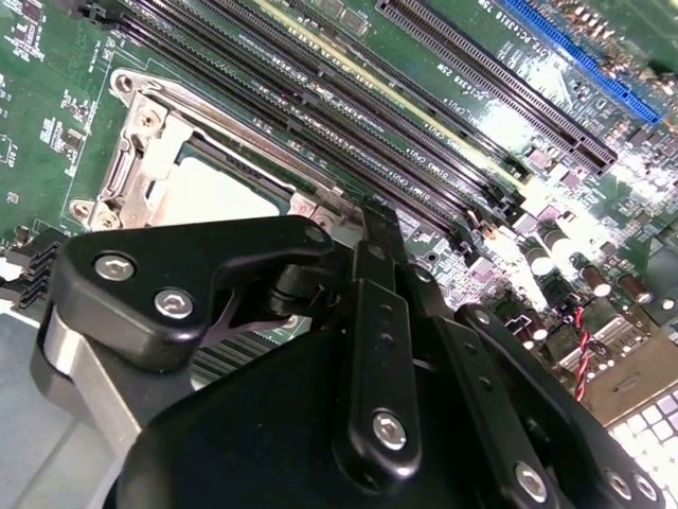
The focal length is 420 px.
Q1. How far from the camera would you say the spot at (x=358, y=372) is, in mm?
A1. 72

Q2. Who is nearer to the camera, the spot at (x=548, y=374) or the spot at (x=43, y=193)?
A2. spot at (x=548, y=374)

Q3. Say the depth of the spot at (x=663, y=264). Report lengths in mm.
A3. 156

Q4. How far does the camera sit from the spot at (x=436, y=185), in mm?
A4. 148

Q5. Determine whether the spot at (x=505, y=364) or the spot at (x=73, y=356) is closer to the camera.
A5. spot at (x=73, y=356)

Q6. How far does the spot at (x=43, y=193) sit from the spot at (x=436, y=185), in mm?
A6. 151

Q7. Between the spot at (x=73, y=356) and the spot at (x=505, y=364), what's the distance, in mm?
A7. 96

